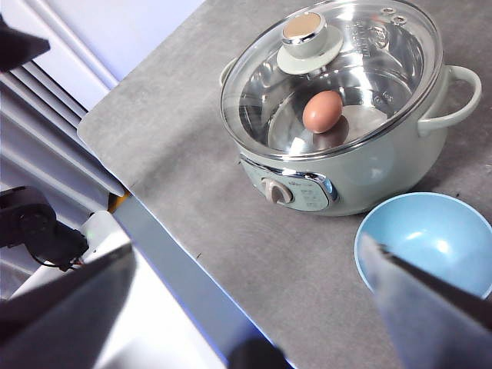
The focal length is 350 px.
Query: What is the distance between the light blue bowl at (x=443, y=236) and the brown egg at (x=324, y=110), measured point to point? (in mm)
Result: 188
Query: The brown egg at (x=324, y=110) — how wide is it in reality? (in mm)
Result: 55
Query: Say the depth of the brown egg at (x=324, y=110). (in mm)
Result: 416
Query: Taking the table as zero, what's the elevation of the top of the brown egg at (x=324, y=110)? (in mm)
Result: 88
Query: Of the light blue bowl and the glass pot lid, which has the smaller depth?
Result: light blue bowl
